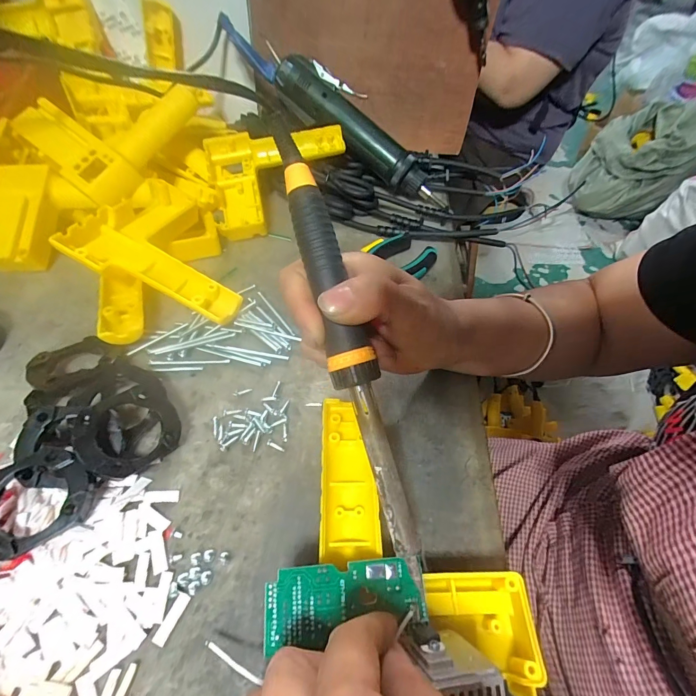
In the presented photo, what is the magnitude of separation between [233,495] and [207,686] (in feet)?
0.296

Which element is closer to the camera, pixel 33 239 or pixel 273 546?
pixel 273 546

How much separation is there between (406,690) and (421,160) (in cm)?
48.2

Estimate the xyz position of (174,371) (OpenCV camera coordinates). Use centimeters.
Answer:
(-13.7, 1.8, 28.7)

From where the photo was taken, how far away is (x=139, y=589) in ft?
0.652

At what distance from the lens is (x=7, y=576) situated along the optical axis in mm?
198

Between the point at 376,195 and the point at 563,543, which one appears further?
the point at 376,195

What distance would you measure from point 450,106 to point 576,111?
643 millimetres

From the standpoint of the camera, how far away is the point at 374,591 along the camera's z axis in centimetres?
17.9

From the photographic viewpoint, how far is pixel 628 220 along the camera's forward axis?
1.841 meters

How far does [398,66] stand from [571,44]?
1.767ft

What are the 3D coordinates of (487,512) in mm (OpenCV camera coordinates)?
(89, 105, 232)

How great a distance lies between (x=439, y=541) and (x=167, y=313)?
11.14 inches

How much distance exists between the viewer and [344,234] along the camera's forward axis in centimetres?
40.6

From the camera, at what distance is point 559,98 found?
2.741 feet

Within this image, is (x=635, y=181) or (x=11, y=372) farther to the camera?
(x=635, y=181)

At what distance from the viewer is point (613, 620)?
0.904 ft

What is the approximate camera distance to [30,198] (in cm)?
34.8

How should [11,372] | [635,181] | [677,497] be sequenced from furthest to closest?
[635,181]
[11,372]
[677,497]

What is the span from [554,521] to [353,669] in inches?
13.29

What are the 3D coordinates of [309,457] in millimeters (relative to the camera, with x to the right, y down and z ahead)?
(-26, 75, 250)

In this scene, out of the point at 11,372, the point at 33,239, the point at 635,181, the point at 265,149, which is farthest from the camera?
the point at 635,181

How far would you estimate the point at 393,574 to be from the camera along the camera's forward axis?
0.184 m
